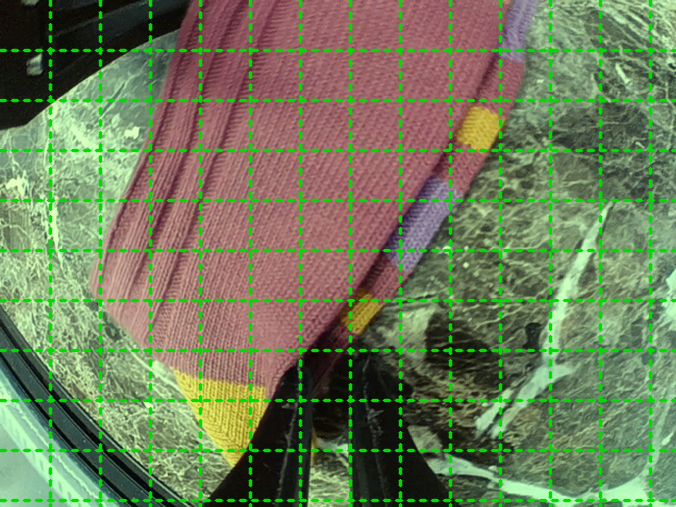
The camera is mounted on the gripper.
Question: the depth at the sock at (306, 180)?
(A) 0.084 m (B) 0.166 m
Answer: A

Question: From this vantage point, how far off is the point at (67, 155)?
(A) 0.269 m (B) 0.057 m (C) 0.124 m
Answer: C

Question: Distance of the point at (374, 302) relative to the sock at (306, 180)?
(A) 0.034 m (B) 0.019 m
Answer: A

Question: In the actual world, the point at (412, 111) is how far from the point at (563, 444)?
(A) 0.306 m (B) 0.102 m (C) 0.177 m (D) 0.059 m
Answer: B

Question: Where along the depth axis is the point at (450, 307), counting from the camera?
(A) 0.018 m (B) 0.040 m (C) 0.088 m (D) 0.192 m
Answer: C

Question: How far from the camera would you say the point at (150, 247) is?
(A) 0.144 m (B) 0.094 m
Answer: B

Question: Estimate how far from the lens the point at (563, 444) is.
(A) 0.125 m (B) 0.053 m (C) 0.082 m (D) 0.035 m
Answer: C

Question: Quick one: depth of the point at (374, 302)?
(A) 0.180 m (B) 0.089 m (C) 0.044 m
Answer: B

